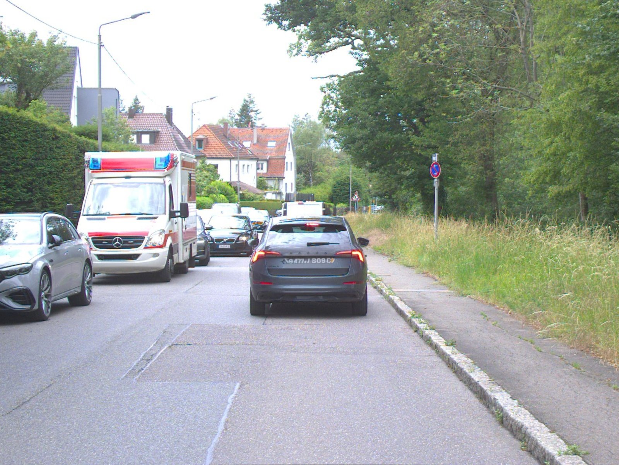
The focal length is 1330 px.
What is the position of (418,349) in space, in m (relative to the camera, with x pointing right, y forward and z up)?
(1.24, 15.08, -1.32)

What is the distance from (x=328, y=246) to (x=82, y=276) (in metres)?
4.08

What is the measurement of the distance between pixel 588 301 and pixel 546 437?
7655 mm

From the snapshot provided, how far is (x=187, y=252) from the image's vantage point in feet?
95.8

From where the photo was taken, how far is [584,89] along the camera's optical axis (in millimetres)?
27745

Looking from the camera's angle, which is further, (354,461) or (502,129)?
(502,129)

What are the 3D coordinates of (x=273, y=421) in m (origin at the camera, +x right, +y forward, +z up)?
(-0.26, 9.64, -1.36)

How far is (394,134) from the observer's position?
181ft

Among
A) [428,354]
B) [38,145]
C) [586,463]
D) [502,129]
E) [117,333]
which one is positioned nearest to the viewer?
[586,463]

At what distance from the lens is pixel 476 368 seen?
12270 millimetres

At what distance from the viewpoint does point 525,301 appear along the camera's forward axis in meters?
18.9

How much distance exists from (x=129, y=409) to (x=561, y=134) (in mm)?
22849

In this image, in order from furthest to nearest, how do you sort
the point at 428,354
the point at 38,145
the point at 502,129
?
the point at 502,129 → the point at 38,145 → the point at 428,354

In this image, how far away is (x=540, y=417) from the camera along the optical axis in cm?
931

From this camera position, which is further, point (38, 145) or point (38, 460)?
point (38, 145)

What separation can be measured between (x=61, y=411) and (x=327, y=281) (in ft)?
27.6

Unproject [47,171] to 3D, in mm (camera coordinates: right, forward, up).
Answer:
(-8188, 41517, 1880)

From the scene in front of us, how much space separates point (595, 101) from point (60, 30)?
42.1 m

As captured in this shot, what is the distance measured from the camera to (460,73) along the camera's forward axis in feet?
139

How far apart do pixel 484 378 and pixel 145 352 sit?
14.4 feet

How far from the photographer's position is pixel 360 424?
958 cm

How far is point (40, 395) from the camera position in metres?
10.9
